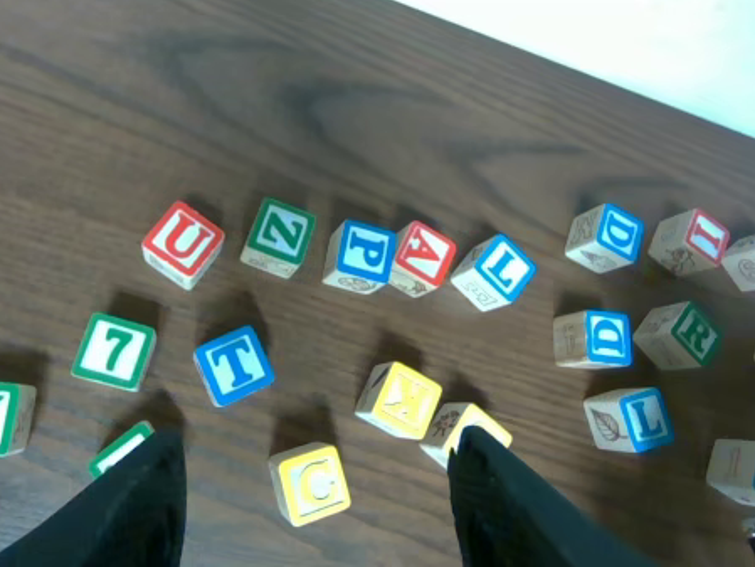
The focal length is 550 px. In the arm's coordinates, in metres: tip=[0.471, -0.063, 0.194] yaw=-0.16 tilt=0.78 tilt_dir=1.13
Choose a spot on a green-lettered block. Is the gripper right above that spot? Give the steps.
Green-lettered block: at (111, 364)
Where the gripper would land: (210, 435)
Gap right in the picture ≈ -0.050 m
Gap up in the picture ≈ 0.031 m
Picture right, in the arm's axes = (cos(yaw), sin(yaw)) = (cos(-0.16), sin(-0.16)) = (0.987, -0.159)
Picture up, in the arm's axes = (-sin(yaw), cos(yaw)) = (0.159, 0.987)
Move = gap right · picture right + gap up · picture up = -0.050 · (0.987, -0.159) + 0.031 · (0.159, 0.987) = (-0.044, 0.039) m
Target = tip + move = (0.471, -0.063) + (-0.044, 0.039) = (0.427, -0.024) m
Length of the move = √((-0.044)² + 0.039²) = 0.059 m
Lined up (within 0.02 m)? 0.059 ≥ 0.02, so no
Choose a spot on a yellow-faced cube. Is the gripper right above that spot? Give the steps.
Yellow-faced cube: at (305, 466)
Where the gripper would land: (210, 435)
Gap right in the picture ≈ 0.042 m
Gap up in the picture ≈ -0.014 m
Picture right, in the arm's axes = (cos(yaw), sin(yaw)) = (cos(-0.16), sin(-0.16)) = (0.987, -0.159)
Picture up, in the arm's axes = (-sin(yaw), cos(yaw)) = (0.159, 0.987)
Move = gap right · picture right + gap up · picture up = 0.042 · (0.987, -0.159) + (-0.014) · (0.159, 0.987) = (0.039, -0.020) m
Target = tip + move = (0.471, -0.063) + (0.039, -0.020) = (0.510, -0.083) m
Length of the move = √(0.039² + (-0.020)²) = 0.044 m
Lined up (within 0.02 m)? 0.044 ≥ 0.02, so no
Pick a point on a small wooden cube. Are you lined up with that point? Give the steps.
Small wooden cube: at (754, 473)
Where the gripper would land: (210, 435)
Gap right in the picture ≈ 0.312 m
Gap up in the picture ≈ -0.022 m
Picture right, in the arm's axes = (cos(yaw), sin(yaw)) = (cos(-0.16), sin(-0.16)) = (0.987, -0.159)
Picture up, in the arm's axes = (-sin(yaw), cos(yaw)) = (0.159, 0.987)
Move = gap right · picture right + gap up · picture up = 0.312 · (0.987, -0.159) + (-0.022) · (0.159, 0.987) = (0.304, -0.071) m
Target = tip + move = (0.471, -0.063) + (0.304, -0.071) = (0.775, -0.134) m
Length of the move = √(0.304² + (-0.071)²) = 0.312 m
Lined up (within 0.02 m)? 0.312 ≥ 0.02, so no
